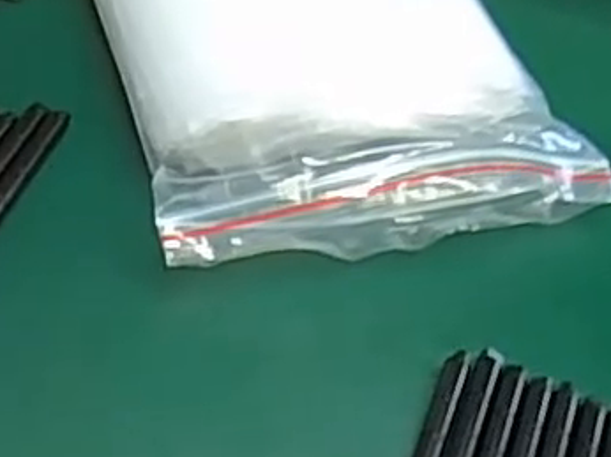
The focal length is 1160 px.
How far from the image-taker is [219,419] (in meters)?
0.337

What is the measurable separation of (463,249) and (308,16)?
0.358ft

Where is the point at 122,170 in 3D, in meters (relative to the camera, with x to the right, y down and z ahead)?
(-0.062, -0.020, 0.395)

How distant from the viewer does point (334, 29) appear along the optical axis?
424 millimetres

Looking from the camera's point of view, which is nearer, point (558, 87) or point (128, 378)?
point (128, 378)

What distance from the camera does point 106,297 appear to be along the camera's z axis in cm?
36.2

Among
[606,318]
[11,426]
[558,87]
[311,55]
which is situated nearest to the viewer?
[11,426]

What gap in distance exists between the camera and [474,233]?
38.4 cm

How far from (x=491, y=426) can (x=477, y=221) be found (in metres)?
0.078

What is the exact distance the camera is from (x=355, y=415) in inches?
13.36

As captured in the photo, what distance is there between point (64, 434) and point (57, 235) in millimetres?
73

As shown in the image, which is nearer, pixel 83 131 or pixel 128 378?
pixel 128 378

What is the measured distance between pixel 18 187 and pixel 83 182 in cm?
2.1

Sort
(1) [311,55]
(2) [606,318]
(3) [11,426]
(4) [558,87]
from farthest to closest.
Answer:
(4) [558,87], (1) [311,55], (2) [606,318], (3) [11,426]

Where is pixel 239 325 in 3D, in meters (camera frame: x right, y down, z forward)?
(-0.020, 0.030, 0.359)

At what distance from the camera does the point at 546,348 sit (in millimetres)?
361

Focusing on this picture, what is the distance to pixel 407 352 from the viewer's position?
13.96 inches

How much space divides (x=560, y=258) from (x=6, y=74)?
207 millimetres

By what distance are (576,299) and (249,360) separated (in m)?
0.109

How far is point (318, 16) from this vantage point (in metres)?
0.427

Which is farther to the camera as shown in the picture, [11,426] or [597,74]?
[597,74]

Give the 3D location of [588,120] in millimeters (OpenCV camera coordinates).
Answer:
(109, -41, 443)

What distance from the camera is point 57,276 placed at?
0.364 meters
